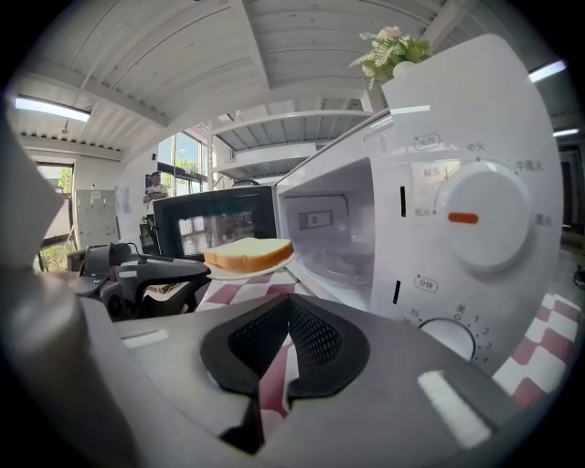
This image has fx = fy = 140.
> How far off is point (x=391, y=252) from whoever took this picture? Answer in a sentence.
The camera sees point (x=391, y=252) at a depth of 10.1 cm.
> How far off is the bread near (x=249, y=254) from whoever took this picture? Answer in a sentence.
The camera sees the bread near (x=249, y=254) at a depth of 17.1 cm.
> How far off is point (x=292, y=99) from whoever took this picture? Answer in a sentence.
The camera sees point (x=292, y=99) at a depth of 159.6 cm.
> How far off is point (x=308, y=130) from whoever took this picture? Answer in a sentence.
The camera sees point (x=308, y=130) at a depth of 138.0 cm.
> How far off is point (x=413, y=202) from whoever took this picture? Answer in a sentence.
The camera sees point (x=413, y=202) at a depth of 7.7 cm.
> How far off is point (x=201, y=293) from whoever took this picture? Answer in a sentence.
The camera sees point (x=201, y=293) at a depth of 15.1 cm.
